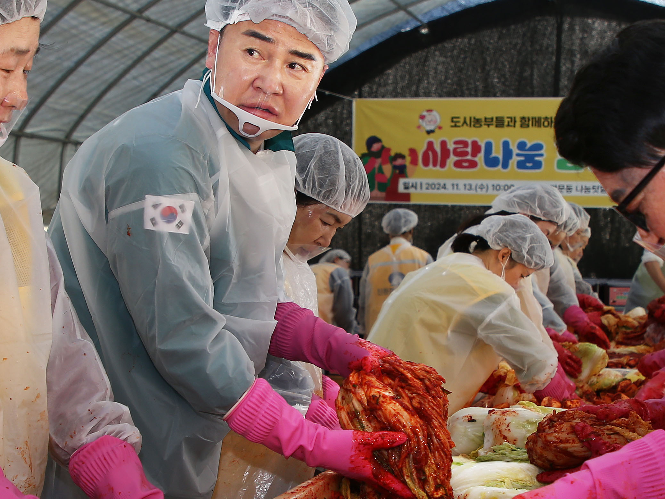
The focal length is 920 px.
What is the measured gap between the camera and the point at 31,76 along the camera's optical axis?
14748mm

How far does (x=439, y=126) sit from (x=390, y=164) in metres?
1.19

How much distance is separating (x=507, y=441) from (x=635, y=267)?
14478 millimetres

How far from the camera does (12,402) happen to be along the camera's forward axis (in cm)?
258

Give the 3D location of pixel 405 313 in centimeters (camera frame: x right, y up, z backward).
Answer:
(46, -40, -573)

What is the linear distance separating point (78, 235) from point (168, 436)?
824 mm

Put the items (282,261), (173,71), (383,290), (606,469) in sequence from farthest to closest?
(173,71)
(383,290)
(282,261)
(606,469)

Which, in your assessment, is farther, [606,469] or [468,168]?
[468,168]

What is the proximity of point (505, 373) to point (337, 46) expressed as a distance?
3.19 meters

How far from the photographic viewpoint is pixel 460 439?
461 centimetres

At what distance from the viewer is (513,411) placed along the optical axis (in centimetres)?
458

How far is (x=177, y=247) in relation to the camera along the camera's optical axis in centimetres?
312

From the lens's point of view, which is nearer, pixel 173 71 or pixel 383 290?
pixel 383 290

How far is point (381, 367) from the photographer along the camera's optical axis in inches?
132

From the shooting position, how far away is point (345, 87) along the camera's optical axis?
63.9 feet

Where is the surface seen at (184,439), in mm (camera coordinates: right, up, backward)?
(-560, -725, -3476)

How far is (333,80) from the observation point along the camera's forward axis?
19455 mm

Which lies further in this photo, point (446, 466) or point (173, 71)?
point (173, 71)

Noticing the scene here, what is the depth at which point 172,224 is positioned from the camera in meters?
3.13

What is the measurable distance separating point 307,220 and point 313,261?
9.75 meters

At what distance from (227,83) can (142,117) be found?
337 mm

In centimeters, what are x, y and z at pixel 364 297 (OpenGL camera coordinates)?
(47, -71, -1346)

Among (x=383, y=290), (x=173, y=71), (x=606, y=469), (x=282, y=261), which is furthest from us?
(x=173, y=71)
